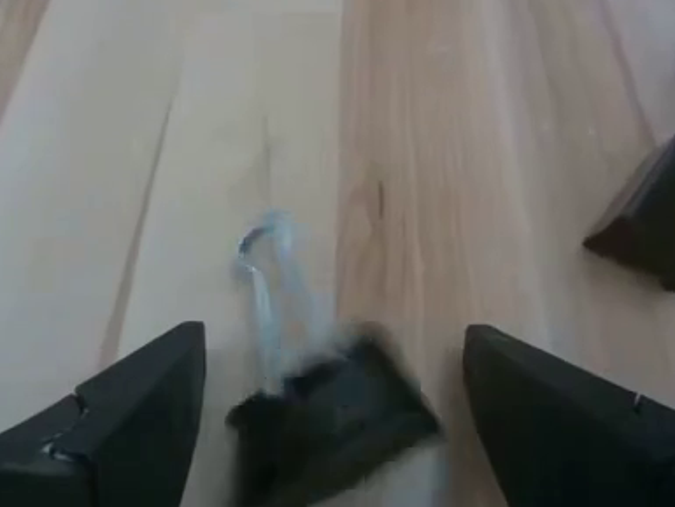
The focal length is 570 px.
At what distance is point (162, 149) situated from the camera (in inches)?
5.35

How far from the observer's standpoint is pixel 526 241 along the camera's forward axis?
0.13 metres

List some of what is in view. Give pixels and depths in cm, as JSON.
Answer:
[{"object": "black binder clip", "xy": [325, 411], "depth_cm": 9.7}]

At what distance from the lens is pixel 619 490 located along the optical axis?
2.69 inches

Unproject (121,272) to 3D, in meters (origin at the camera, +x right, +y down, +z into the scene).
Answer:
(-0.047, 0.004, 0.119)

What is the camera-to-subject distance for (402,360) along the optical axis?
114mm

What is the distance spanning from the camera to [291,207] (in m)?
0.13

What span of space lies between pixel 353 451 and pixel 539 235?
6.7 cm

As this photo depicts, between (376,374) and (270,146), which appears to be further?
(270,146)

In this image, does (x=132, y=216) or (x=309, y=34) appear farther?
(x=309, y=34)

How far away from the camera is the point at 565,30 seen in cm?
16.6

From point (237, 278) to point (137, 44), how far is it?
0.08 metres

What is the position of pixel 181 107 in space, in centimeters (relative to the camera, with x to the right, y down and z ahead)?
(-4.0, -3.8, 14.3)

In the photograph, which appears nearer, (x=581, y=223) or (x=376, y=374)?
(x=376, y=374)

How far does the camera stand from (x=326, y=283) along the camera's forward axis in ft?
0.40

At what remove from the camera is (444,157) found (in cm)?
14.1

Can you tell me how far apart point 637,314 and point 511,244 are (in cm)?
2.8

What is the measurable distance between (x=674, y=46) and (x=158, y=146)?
143 mm
